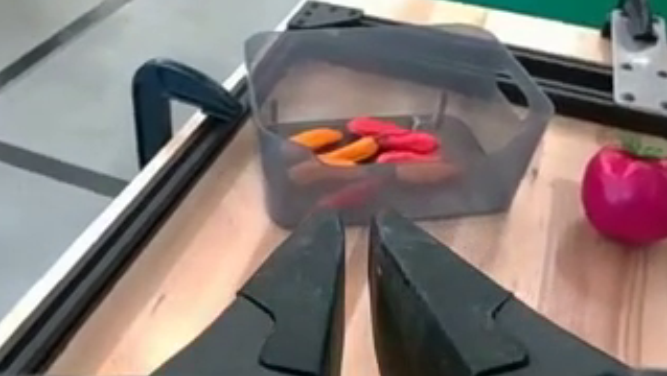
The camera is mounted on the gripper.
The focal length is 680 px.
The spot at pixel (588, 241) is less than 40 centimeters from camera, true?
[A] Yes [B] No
B

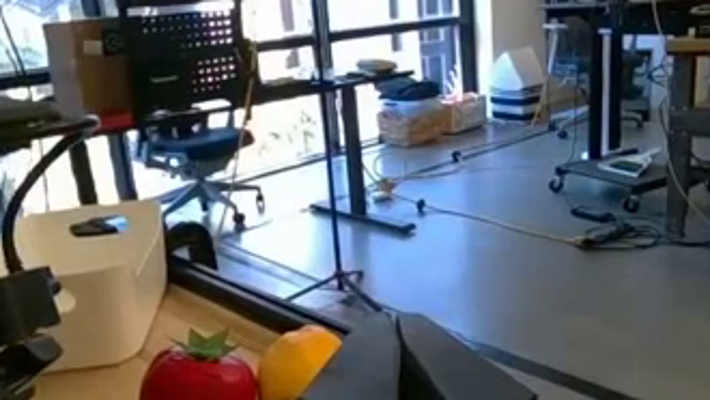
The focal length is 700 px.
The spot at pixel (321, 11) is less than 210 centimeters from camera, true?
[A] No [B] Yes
A

